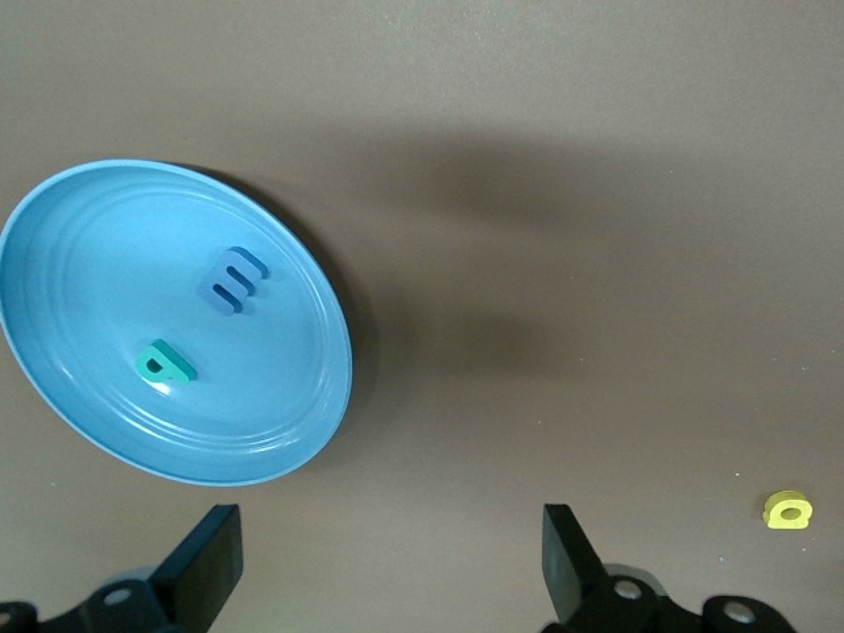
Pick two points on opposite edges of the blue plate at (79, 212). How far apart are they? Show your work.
Real size ≈ 19.4 cm
Opposite edges: (18, 206), (329, 438)
Size in the image = √((329 - 18)² + (438 - 206)²) = 388 px
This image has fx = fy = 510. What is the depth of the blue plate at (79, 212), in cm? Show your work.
Depth = focal length × real size / size in the image = 510 × 19.4 / 388 = 25.5 cm
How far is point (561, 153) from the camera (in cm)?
24.1
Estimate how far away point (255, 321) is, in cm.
28.9
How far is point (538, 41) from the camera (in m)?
0.222
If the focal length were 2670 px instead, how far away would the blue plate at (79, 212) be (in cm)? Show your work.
Depth = focal length × real size / size in the image = 2670 × 19.4 / 388 = 133.5 cm
